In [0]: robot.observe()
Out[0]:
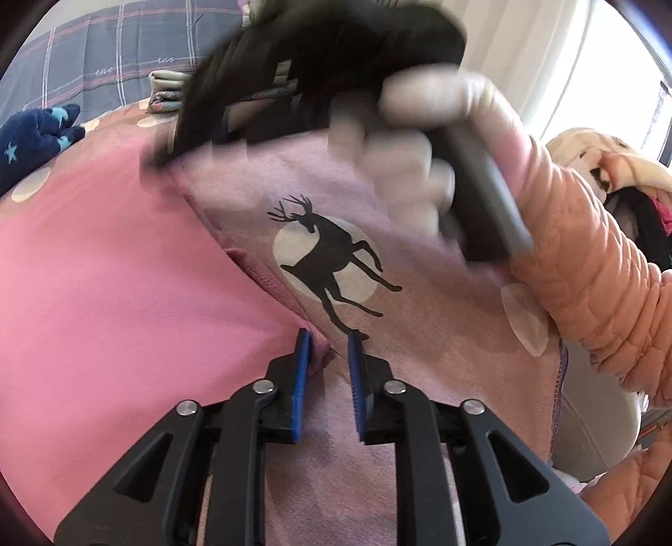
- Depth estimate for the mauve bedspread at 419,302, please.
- 15.5 cm
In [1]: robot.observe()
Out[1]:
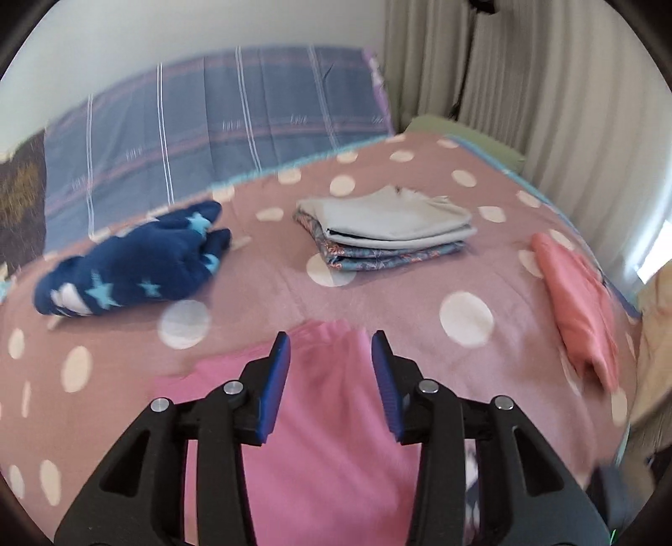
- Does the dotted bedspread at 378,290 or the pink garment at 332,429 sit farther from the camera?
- the dotted bedspread
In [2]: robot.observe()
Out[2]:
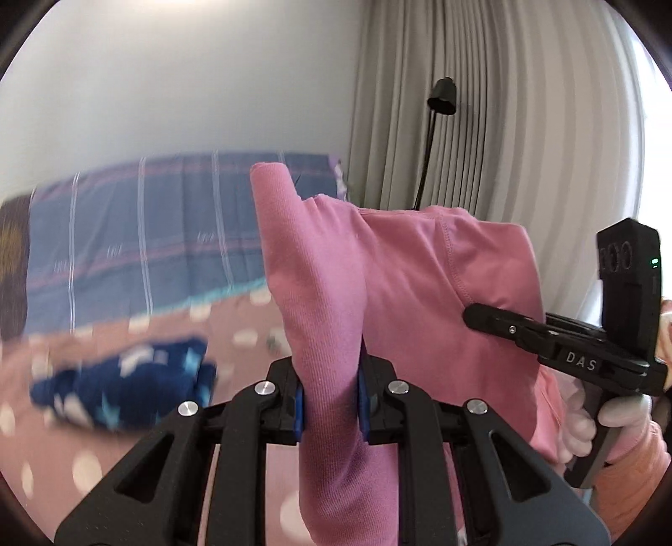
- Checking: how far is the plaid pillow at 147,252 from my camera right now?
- 71.8 cm
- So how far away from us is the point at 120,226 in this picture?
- 66.7 cm
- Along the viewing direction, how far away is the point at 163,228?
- 76.2 cm
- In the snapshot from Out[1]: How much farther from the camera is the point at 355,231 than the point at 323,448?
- 12.0 cm
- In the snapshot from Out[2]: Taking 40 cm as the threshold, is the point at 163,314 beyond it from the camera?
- yes
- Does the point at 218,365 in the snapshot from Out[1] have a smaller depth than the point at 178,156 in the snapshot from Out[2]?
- yes
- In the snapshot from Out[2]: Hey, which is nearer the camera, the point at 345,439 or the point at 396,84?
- the point at 345,439
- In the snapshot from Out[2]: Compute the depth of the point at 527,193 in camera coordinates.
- 83.0 cm
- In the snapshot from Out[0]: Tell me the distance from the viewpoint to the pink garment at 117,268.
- 10.8 cm
